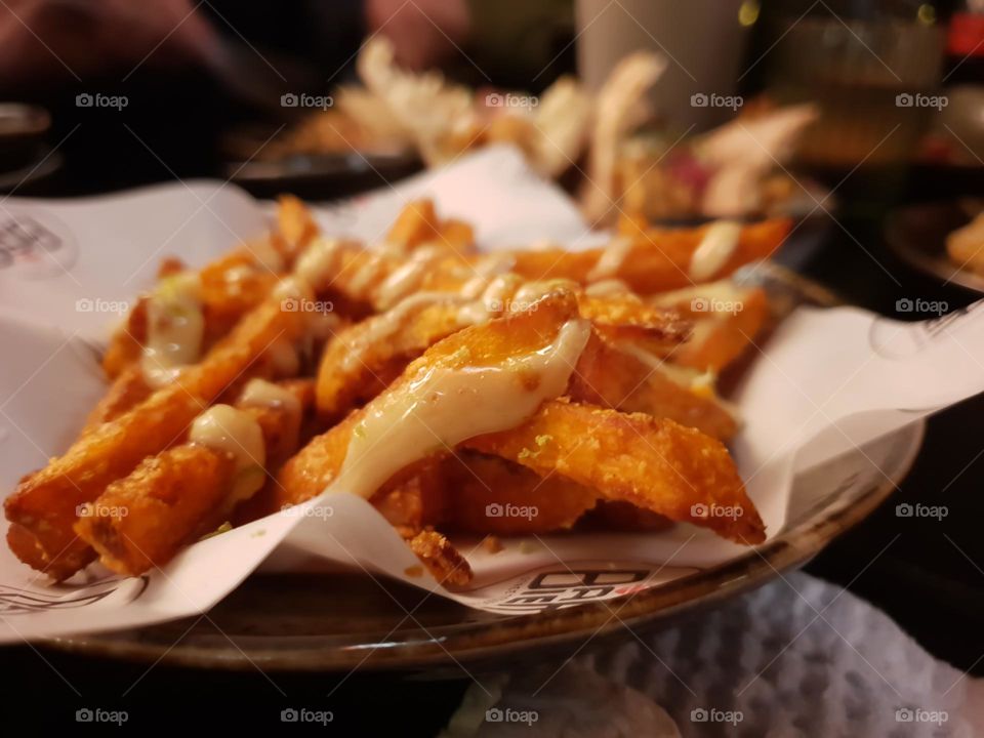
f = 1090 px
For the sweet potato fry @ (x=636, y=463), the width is 1.7 cm.
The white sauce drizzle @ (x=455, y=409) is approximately 1.6 cm in width.
